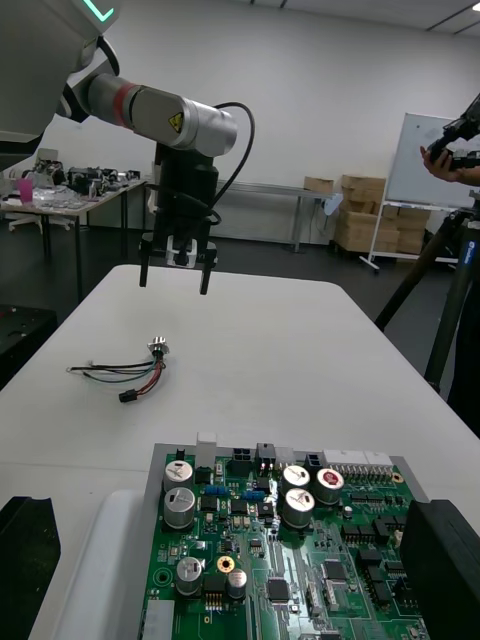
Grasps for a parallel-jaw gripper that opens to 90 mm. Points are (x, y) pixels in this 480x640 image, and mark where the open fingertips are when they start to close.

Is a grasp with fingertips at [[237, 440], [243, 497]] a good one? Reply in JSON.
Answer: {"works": true}

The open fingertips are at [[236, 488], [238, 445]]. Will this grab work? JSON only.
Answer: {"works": true}

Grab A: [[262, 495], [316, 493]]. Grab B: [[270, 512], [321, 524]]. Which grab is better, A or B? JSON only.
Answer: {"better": "B", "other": "slips"}

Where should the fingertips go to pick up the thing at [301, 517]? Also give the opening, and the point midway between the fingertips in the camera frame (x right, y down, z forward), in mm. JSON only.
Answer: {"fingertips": [[264, 504], [328, 527]], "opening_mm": 40, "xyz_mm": [37, 119, 238]}

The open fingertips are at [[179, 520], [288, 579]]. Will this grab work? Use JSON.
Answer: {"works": false, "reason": "misses"}

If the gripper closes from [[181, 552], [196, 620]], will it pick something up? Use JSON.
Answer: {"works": true}

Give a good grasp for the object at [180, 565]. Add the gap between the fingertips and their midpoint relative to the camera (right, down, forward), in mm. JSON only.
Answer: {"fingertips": [[154, 554], [271, 623]], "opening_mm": 68, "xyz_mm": [-13, 133, 195]}

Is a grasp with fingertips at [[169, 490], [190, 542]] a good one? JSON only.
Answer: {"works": false, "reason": "blocked"}

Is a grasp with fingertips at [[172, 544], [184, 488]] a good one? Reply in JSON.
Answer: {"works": false, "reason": "blocked"}

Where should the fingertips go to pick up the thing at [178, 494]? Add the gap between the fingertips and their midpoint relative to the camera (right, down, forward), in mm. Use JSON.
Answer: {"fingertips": [[145, 514], [211, 515]], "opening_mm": 39, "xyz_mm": [-33, 114, 231]}

